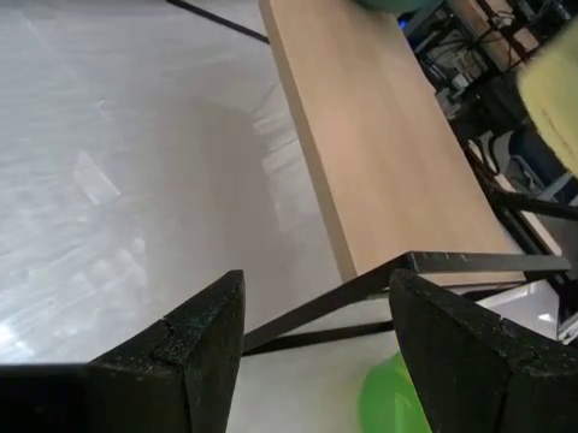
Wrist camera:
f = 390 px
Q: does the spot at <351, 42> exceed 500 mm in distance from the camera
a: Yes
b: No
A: b
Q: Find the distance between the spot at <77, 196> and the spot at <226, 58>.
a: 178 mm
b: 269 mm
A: b
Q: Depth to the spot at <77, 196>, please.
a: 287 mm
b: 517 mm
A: a
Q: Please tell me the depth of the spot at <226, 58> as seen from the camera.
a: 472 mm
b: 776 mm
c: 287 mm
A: a
